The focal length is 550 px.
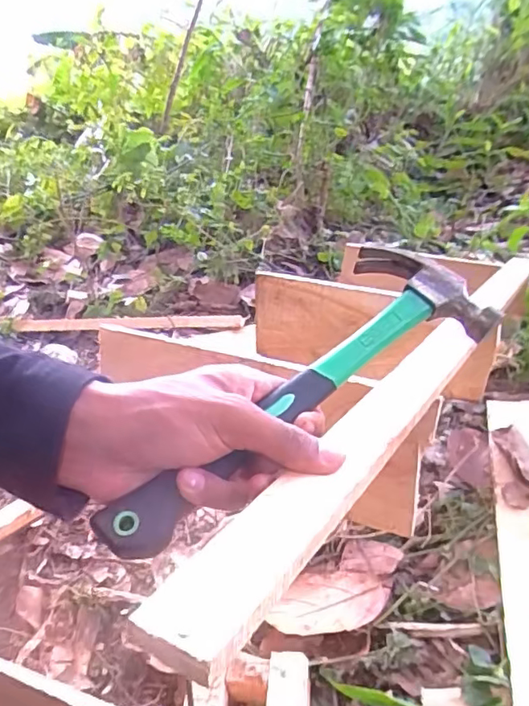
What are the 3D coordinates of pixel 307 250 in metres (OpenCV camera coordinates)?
(0.092, -0.220, 1.177)

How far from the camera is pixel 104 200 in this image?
1.445 m

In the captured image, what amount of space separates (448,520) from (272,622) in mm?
212

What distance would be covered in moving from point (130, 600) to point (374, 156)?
181.0 cm

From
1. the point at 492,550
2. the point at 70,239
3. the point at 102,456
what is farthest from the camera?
the point at 70,239

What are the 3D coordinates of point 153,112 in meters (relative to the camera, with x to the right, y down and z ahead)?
(-0.438, -0.947, 2.160)

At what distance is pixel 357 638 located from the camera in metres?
0.470

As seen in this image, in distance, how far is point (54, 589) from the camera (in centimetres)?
56.9

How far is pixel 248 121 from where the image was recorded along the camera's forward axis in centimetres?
162.6

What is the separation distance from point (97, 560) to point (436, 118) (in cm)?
255.6

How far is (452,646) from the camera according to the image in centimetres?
47.5

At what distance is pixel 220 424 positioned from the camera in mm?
254

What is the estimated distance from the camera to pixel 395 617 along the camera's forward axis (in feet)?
1.638

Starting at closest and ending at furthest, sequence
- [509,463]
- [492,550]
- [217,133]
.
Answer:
1. [492,550]
2. [509,463]
3. [217,133]

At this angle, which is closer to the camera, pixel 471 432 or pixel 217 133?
pixel 471 432

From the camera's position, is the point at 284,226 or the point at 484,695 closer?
the point at 484,695

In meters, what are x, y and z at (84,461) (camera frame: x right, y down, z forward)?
(-0.086, 0.052, 0.263)

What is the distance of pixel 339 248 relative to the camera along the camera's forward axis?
3.827 feet

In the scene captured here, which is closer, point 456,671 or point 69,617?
point 456,671

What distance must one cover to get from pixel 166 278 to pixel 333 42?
101.9cm

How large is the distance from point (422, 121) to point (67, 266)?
6.496ft

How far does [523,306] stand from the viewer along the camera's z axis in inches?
35.67

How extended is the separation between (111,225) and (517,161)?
1.613 metres
